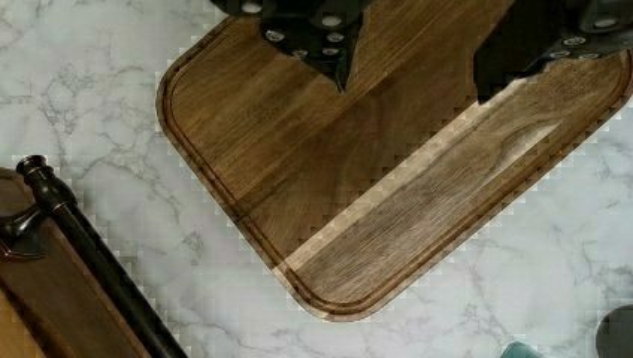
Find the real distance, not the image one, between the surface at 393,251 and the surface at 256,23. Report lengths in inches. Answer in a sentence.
From the surface at 393,251 to the surface at 256,23 it is 10.1 in.

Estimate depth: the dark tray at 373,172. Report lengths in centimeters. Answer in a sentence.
The dark tray at 373,172 is at a depth of 43.0 cm.

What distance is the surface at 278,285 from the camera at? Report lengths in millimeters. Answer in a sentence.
The surface at 278,285 sits 440 mm from the camera.

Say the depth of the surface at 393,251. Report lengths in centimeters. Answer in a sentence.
The surface at 393,251 sits 42.0 cm from the camera.

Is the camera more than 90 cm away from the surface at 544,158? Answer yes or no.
no

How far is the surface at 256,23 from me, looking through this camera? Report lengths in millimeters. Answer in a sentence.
The z-distance from the camera to the surface at 256,23 is 454 mm.

